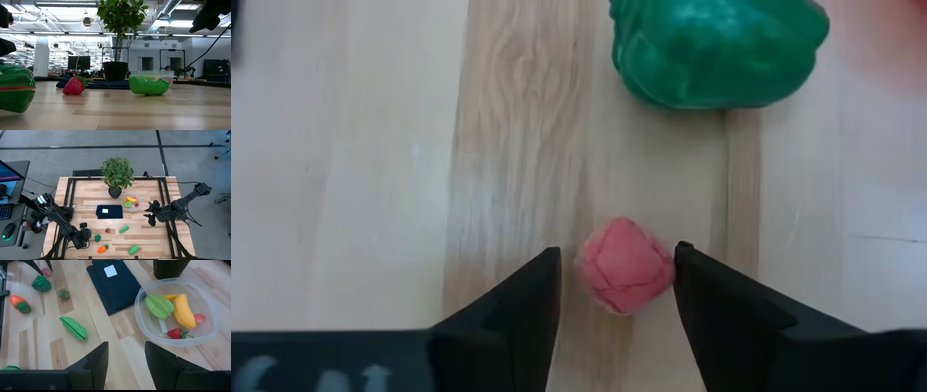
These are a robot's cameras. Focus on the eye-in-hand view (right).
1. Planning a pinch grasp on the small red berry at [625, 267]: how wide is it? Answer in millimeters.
25
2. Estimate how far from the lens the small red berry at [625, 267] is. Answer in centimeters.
9.7
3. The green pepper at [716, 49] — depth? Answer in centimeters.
8.3
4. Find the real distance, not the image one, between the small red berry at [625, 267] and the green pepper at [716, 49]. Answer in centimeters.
5.9
